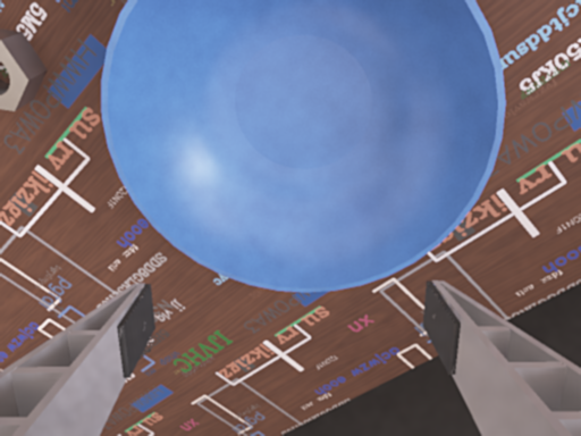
Which of the spot at pixel (x=268, y=426) and the bowl @ (x=303, y=131) is the camera farther from? Tell me briefly. The spot at pixel (x=268, y=426), it's more distant.
What's the distance to the spot at pixel (x=326, y=152) from the camera position? Tell me briefly. Close to 28 cm.
Is it the spot at pixel (x=472, y=291) or the spot at pixel (x=437, y=76) that's closer to the camera? Tell me briefly. The spot at pixel (x=437, y=76) is nearer.
